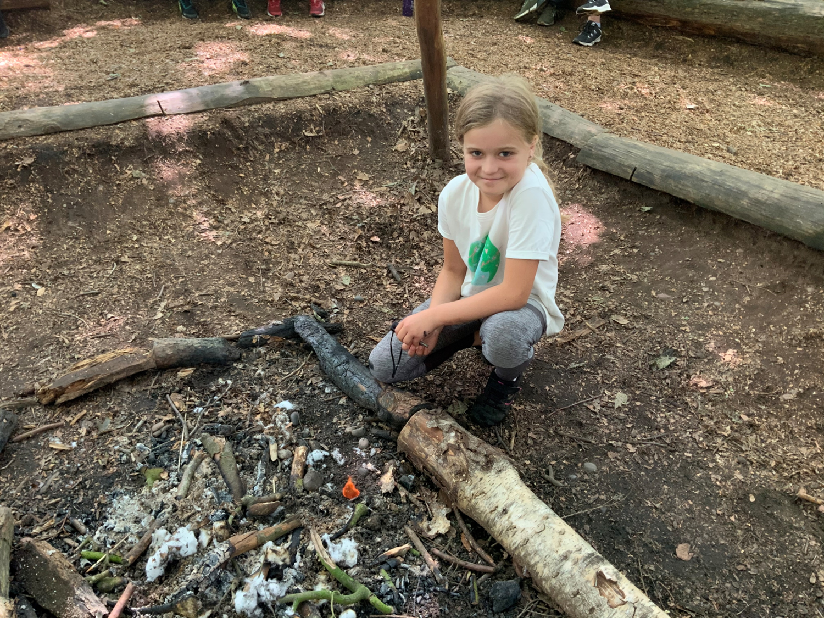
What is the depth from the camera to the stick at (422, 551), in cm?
189.8
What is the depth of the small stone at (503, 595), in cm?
178.6
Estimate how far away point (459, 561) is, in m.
1.887
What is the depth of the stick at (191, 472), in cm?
208.6
